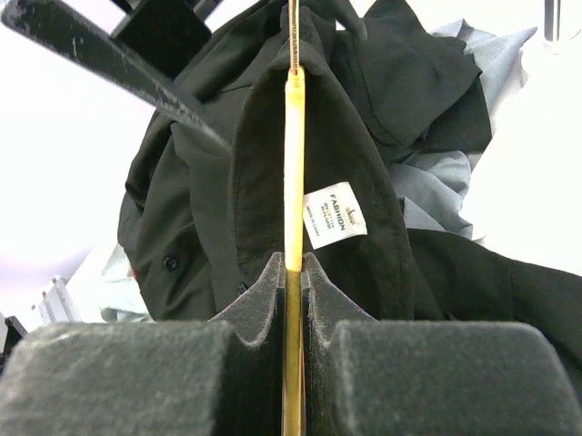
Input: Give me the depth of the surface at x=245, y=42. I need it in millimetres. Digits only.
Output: 371
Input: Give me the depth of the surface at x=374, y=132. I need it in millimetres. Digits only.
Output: 309
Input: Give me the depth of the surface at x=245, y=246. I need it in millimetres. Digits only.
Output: 207
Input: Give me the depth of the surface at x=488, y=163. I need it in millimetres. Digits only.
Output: 291
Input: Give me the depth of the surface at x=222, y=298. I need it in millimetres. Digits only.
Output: 275
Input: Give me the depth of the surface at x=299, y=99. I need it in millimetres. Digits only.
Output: 125
